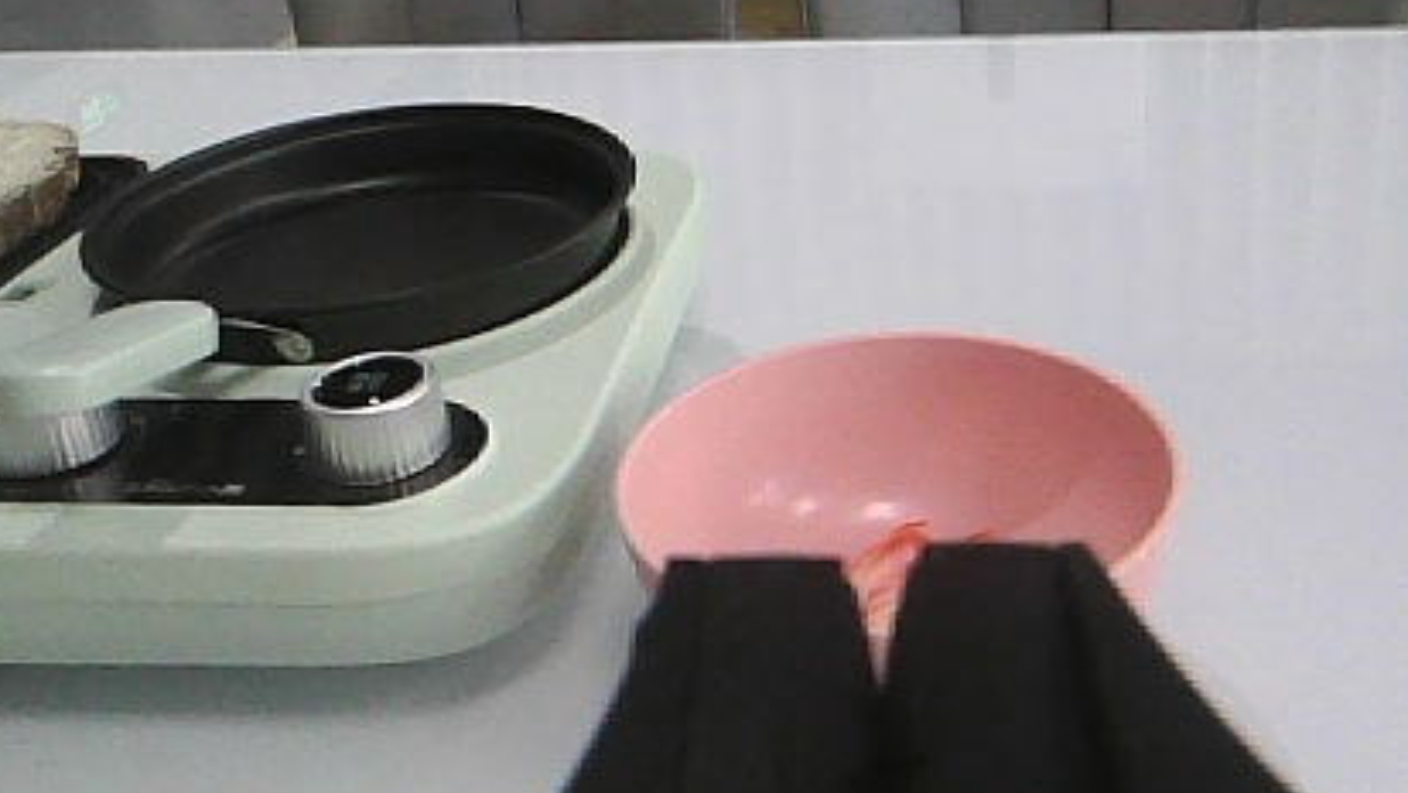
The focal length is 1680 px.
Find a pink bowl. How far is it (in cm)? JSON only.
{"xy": [808, 449], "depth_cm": 44.2}
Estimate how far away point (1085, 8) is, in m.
1.363
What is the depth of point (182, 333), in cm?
40.6
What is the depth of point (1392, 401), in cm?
53.1
